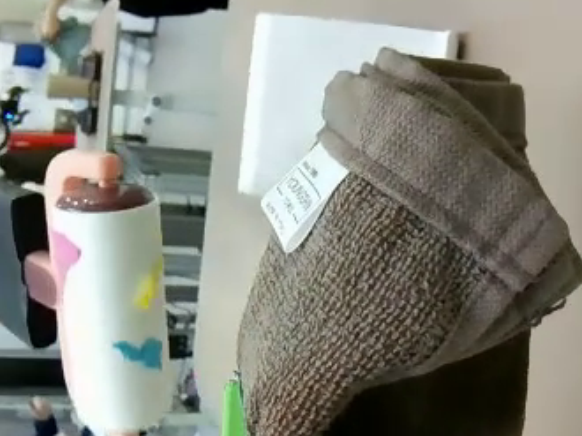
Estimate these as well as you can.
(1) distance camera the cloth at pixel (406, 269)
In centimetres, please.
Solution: 11.0 centimetres
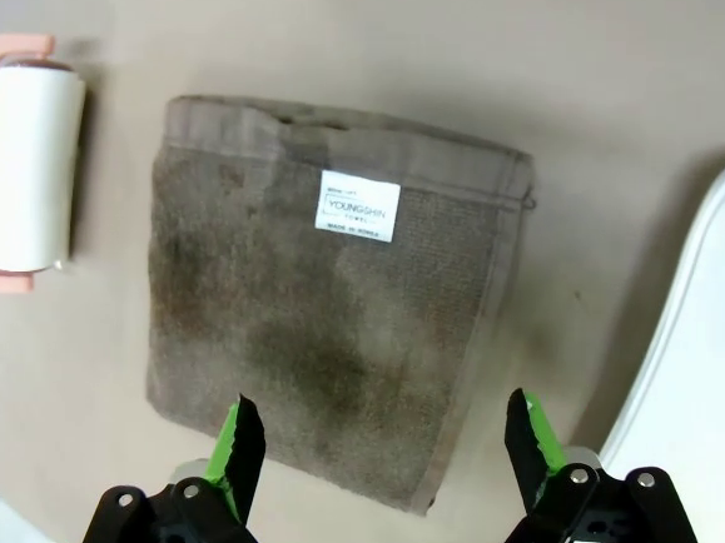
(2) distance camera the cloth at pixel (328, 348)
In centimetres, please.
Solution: 19.5 centimetres
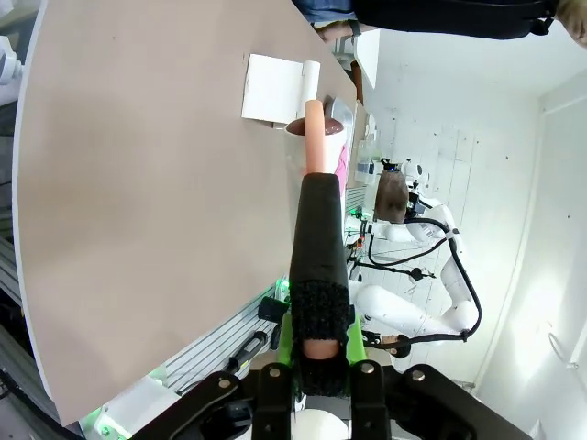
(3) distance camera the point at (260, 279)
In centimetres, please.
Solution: 67.4 centimetres
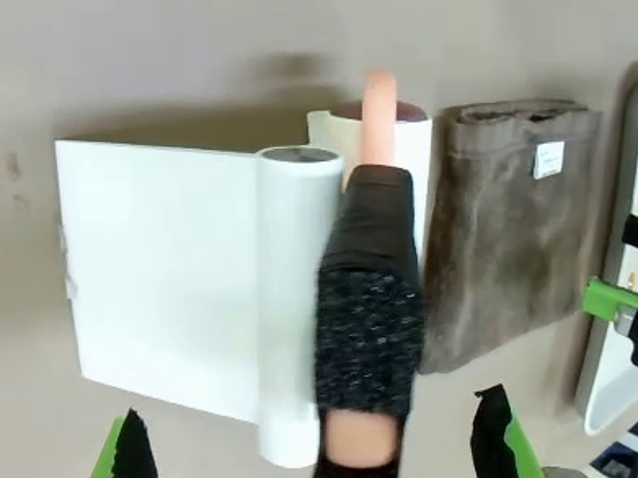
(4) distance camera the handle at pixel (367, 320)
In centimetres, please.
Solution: 10.8 centimetres
